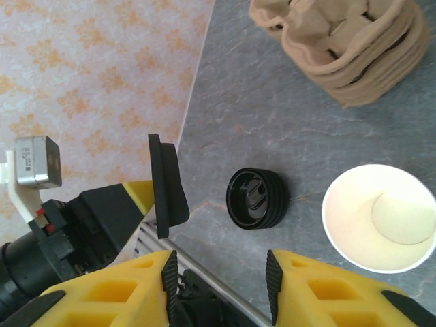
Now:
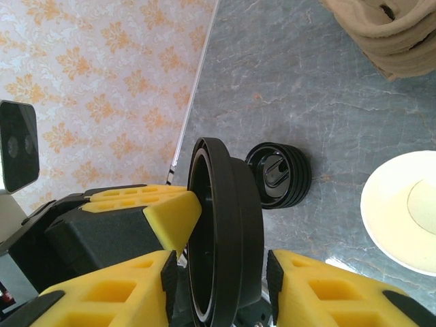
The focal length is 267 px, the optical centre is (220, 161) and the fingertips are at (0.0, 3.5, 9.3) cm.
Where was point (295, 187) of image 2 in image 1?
[272, 206]
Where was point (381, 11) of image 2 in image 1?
[328, 54]
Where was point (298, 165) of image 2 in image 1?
[275, 187]
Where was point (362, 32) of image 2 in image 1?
[310, 71]
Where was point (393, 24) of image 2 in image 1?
[332, 64]
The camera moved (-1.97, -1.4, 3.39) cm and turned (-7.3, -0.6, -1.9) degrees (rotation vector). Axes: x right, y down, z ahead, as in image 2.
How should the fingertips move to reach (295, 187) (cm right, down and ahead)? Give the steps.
Same point in image 1: (272, 206)
Lens distortion: small
Corrected for the turn = (272, 206) rotated by (7.3, 0.6, 1.9) degrees = (273, 173)
Disparity in x = 273 - 295 = -22 px
Pixels from centre = 273 - 220 = 53 px
Depth = (focal length * move right - pixels from centre * move ahead) / disparity = (267 * (-1.97) - 53 * 3.39) / (-22) = (-525.99 - 179.67) / (-22) = -705.66 / (-22) = 32.1 cm
Right of the camera = (x - centre x) * depth / focal length = (295 - 220) * 32.1 / 267 = 9.0 cm
Down from the camera = (y - centre y) * depth / focal length = (187 - 161) * 32.1 / 267 = 3.1 cm
From the fingertips = (right, down, depth) - fingertips = (9.0, 3.1, 32.1) - (0.0, 3.5, 9.3) = (9.0, -0.4, 22.8) cm
Between the fingers? no
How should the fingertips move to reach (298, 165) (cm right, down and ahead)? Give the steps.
Same point in image 1: (275, 187)
Lens distortion: small
Corrected for the turn = (275, 187) rotated by (7.3, 0.6, 1.9) degrees = (277, 155)
Disparity in x = 277 - 298 = -21 px
Pixels from centre = 277 - 220 = 57 px
Depth = (focal length * move right - pixels from centre * move ahead) / disparity = (267 * (-1.97) - 57 * 3.39) / (-21) = (-525.99 - 193.23) / (-21) = -719.22 / (-21) = 34.2 cm
Right of the camera = (x - centre x) * depth / focal length = (298 - 220) * 34.2 / 267 = 10.0 cm
Down from the camera = (y - centre y) * depth / focal length = (165 - 161) * 34.2 / 267 = 0.5 cm
From the fingertips = (right, down, depth) - fingertips = (10.0, 0.5, 34.2) - (0.0, 3.5, 9.3) = (10.0, -3.0, 24.9) cm
Between the fingers? no
